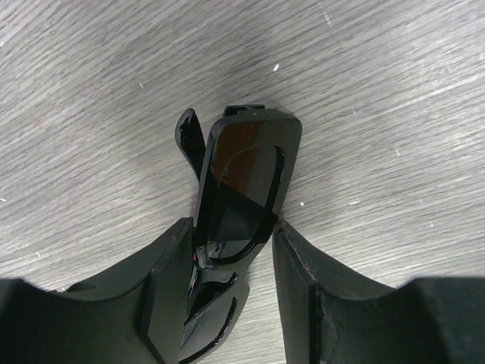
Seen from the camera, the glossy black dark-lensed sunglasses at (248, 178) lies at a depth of 12 cm.
